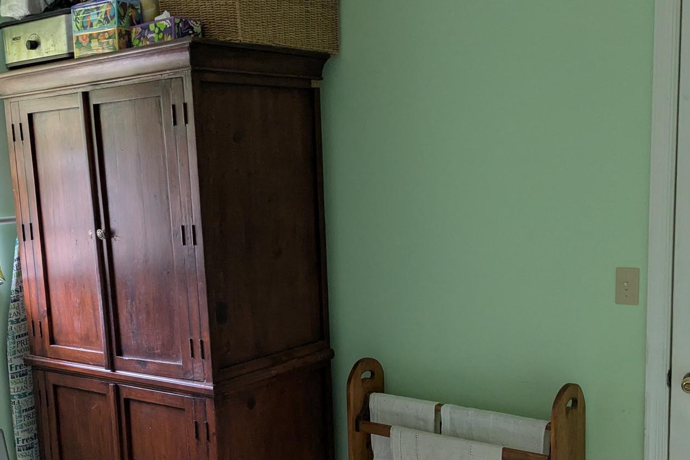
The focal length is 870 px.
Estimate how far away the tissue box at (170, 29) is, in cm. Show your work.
Opposite edges: (130, 35), (199, 23)
Actual size ~ 23.6 cm
Apparent size = sqrt((199 - 130)**2 + (35 - 23)**2) = 70 px
Distance = focal length * actual size / apparent size = 870 * 23.6 / 70 = 293.3 cm
